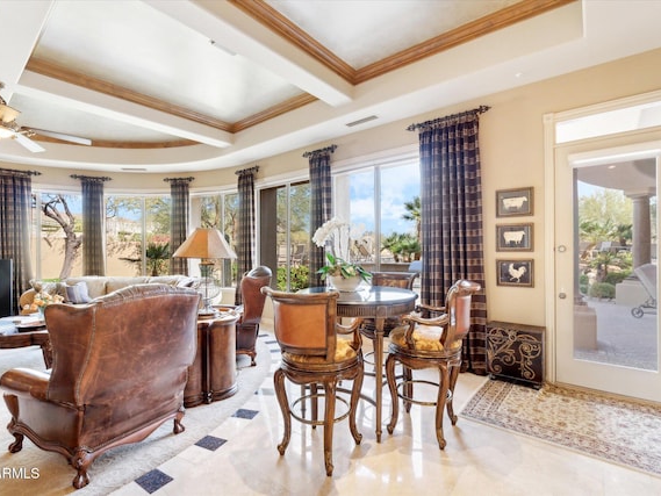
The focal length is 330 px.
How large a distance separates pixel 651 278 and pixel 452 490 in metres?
2.50

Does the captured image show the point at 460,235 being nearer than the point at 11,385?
No

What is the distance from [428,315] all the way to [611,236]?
1.79 meters

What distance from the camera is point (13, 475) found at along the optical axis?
75.8 inches

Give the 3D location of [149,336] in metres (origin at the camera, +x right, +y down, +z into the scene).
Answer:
(-1.07, 0.52, 1.96)

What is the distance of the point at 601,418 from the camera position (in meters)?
2.52

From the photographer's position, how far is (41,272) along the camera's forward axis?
6.59 meters

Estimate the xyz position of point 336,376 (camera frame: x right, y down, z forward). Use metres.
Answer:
(0.03, 0.76, 1.98)

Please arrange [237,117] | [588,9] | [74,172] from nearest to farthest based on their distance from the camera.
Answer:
[588,9]
[237,117]
[74,172]

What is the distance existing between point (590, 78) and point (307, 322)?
331cm

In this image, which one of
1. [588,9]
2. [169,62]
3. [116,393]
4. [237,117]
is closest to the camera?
[116,393]

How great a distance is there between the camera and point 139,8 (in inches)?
104

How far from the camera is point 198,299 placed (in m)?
2.23

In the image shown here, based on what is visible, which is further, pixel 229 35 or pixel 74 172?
pixel 74 172

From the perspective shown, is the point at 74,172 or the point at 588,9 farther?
the point at 74,172

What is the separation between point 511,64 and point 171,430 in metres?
4.03

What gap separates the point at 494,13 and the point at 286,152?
3.55 metres

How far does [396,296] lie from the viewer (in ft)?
7.97

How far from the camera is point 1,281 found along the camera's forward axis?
5.69 m

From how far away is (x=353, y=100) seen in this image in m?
3.91

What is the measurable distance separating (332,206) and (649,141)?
11.1ft

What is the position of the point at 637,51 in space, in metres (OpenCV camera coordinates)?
(2.52, -1.61, 2.77)

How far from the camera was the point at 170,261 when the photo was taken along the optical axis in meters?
7.13
